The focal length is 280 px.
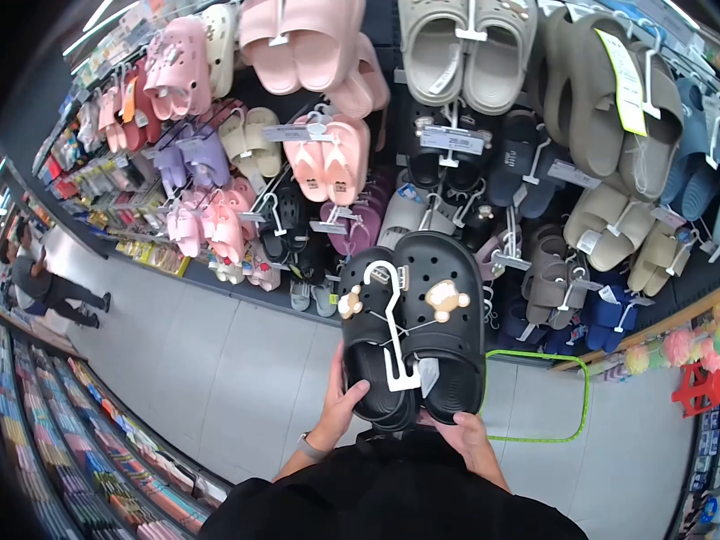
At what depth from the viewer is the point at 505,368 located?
1390 mm

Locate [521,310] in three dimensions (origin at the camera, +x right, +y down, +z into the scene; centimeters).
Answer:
(65.0, 16.0, 97.0)

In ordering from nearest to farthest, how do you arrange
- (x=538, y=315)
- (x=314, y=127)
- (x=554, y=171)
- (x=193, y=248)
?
(x=554, y=171) < (x=314, y=127) < (x=538, y=315) < (x=193, y=248)

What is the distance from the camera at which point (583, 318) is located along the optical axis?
0.76 m

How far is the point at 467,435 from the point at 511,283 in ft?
2.66

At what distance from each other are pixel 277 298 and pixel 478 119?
139.9 cm

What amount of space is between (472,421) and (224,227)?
40.76 inches

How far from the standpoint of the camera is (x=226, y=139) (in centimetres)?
75.8

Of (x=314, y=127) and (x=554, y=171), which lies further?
(x=314, y=127)

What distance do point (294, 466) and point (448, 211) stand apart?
81.9 centimetres

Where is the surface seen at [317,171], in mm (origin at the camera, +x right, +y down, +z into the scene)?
(-111, -250, 670)

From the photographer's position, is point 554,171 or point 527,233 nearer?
point 554,171

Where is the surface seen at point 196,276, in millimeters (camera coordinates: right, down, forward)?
(-1257, 29, 1834)

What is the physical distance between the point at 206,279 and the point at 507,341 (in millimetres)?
1961

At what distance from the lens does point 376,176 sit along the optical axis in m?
0.97

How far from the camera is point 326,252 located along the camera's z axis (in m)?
1.36

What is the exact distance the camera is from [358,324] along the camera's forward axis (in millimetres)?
372

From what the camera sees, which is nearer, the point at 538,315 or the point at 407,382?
the point at 407,382

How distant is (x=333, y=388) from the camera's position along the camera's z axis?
1.255 ft

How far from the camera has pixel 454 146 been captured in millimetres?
401

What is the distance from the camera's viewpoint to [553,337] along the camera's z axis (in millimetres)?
1030

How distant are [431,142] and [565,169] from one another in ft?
0.77

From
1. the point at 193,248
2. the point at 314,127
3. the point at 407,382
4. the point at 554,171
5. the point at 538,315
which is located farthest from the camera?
the point at 193,248
